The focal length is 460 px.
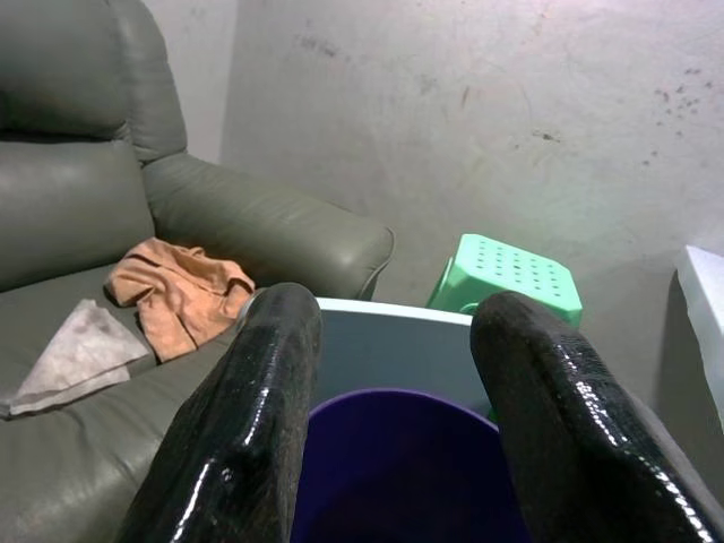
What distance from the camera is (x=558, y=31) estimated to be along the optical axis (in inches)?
38.34

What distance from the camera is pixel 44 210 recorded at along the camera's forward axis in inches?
31.76

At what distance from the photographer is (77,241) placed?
2.744 ft

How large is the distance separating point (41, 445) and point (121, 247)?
462 millimetres

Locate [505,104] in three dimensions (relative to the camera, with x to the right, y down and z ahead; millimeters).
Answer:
(320, -389, 1062)

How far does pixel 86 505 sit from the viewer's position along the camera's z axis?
1.549 ft

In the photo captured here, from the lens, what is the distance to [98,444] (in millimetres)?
523

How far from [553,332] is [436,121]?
1.153 meters

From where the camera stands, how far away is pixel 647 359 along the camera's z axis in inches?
41.45

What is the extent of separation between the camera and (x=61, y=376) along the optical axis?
0.613m

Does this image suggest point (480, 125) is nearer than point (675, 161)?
No

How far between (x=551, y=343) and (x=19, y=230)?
0.946 meters

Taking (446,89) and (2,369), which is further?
(446,89)

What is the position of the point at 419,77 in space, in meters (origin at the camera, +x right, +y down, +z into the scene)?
(0.130, -0.487, 1.144)

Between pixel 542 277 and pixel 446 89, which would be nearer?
pixel 542 277

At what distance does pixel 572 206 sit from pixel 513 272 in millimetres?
274

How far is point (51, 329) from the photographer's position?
69.6 centimetres
